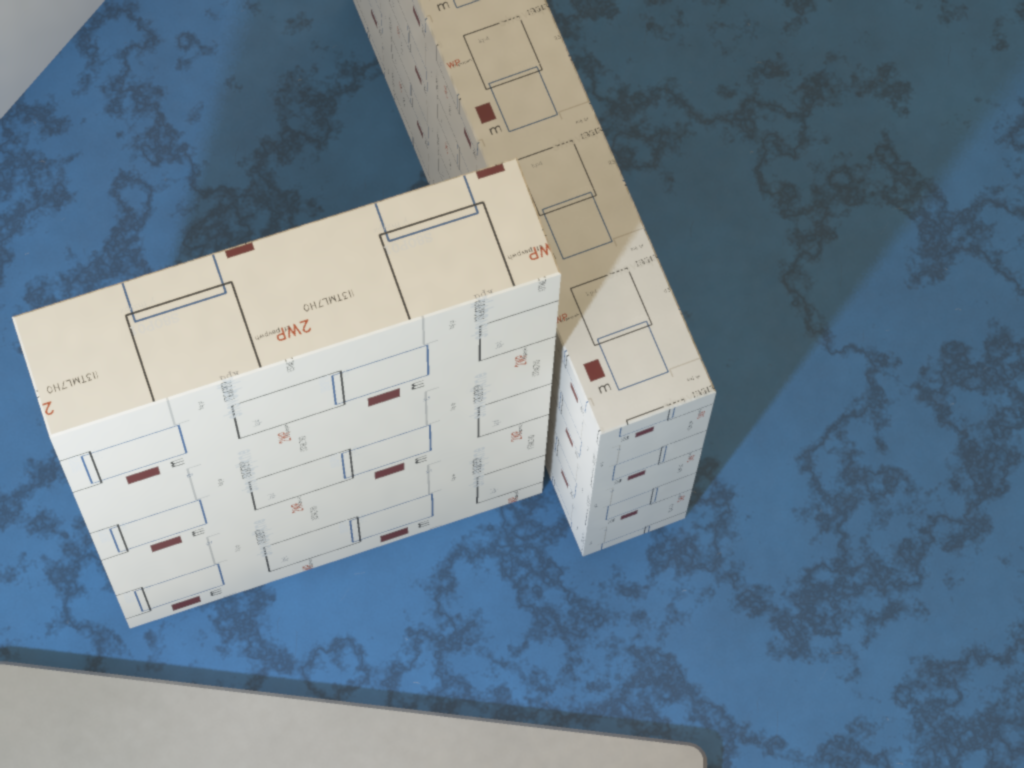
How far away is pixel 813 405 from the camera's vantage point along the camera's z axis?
4.780 feet

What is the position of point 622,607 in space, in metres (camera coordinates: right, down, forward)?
(0.051, 0.104, 1.424)

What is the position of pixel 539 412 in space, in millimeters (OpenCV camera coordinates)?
(12, 12, 1321)

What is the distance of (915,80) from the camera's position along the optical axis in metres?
1.512

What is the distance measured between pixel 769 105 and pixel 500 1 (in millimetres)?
234

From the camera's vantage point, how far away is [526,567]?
1.429m

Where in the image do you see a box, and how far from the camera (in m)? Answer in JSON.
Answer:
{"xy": [305, 391], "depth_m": 1.191}

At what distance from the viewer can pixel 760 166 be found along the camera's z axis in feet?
4.908

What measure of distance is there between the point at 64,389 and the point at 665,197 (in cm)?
43.0

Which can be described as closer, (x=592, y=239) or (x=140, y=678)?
(x=592, y=239)

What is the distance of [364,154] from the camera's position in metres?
1.495

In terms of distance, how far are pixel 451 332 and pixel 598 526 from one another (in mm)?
231

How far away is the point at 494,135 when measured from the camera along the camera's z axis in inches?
50.98

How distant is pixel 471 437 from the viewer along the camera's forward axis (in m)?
1.321

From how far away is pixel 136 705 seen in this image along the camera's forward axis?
1.393m

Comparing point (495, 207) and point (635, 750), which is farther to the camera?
point (635, 750)

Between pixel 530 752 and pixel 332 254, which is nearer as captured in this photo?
pixel 332 254

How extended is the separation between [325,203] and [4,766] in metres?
0.312
